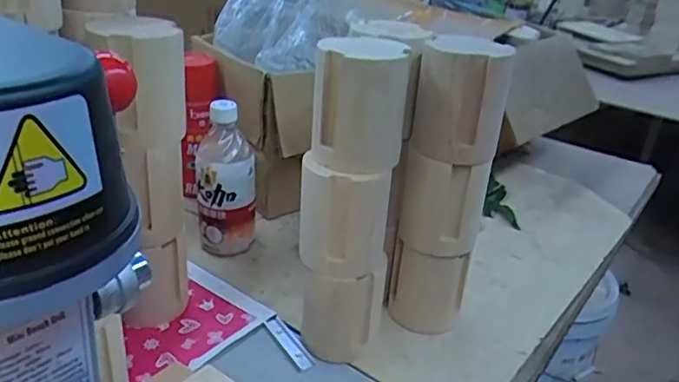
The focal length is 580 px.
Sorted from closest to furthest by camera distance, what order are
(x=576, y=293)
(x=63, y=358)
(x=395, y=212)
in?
(x=63, y=358) < (x=395, y=212) < (x=576, y=293)

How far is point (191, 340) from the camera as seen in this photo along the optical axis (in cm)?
57.9

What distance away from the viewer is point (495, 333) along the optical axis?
2.081 ft

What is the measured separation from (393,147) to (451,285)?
0.19m

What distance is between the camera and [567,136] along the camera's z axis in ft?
3.61

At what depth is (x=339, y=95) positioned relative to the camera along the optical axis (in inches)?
18.30

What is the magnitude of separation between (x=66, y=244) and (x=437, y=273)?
0.46 m

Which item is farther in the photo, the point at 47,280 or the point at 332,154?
the point at 332,154

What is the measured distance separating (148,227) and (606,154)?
889mm

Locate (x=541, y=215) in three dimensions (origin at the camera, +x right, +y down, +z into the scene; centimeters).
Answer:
(30.8, 3.8, 88.5)

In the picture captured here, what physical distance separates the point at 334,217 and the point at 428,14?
62.9cm

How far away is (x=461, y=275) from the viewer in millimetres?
602

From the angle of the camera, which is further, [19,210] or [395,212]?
[395,212]

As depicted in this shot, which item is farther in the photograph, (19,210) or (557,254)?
(557,254)

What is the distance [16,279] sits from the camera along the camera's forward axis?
0.17 m

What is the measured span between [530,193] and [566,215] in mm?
64

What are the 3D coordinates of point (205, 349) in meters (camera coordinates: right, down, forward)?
(-0.131, 0.155, 0.569)

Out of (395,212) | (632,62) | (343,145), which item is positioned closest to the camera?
(343,145)

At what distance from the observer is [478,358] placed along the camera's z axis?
1.964ft

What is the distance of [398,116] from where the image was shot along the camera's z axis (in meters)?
0.48

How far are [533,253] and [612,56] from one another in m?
1.46

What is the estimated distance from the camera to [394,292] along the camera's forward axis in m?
0.62

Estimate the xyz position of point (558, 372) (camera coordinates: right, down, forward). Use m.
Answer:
(0.482, 0.400, 1.278)
